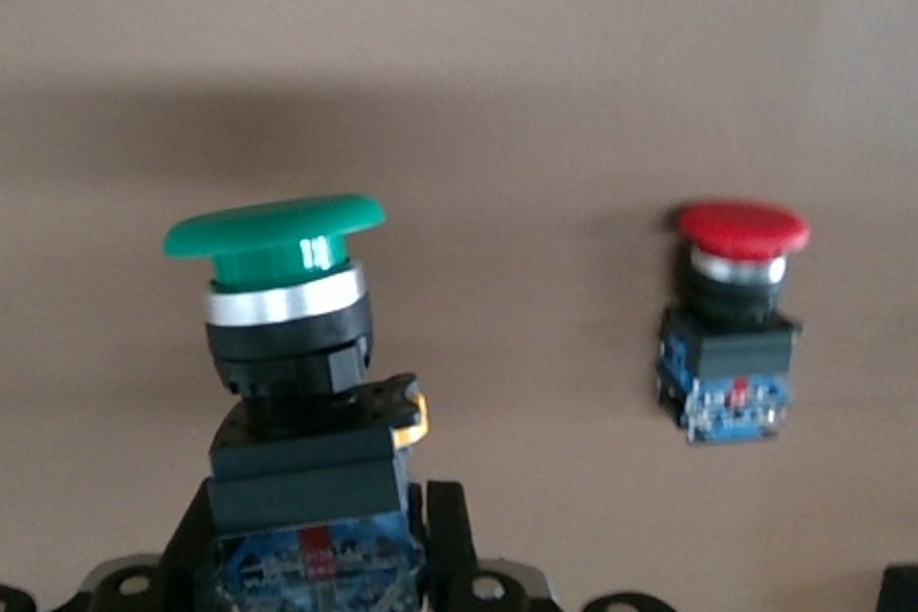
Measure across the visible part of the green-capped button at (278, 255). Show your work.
True span ≈ 1.4 cm
Edges: (271, 205), (283, 286)
Span in pixels = sqrt((283 - 271)^2 + (286 - 205)^2) = 82 px
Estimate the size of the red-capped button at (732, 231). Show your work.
True span ≈ 3.9 cm
Edges: (681, 231), (808, 231)
Span in pixels = 808 - 681 = 127 px
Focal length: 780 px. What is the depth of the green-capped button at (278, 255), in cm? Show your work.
Depth = focal length * true span / span in pixels = 780 * 1.4 / 82 = 13.3 cm
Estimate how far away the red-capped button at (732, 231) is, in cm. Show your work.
Depth = focal length * true span / span in pixels = 780 * 3.9 / 127 = 24.0 cm
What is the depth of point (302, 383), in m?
0.132
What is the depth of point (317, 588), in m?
0.134
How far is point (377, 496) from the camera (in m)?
0.130
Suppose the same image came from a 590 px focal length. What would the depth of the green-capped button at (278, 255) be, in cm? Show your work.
Depth = focal length * true span / span in pixels = 590 * 1.4 / 82 = 10.1 cm
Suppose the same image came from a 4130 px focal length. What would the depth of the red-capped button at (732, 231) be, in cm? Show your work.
Depth = focal length * true span / span in pixels = 4130 * 3.9 / 127 = 126.8 cm
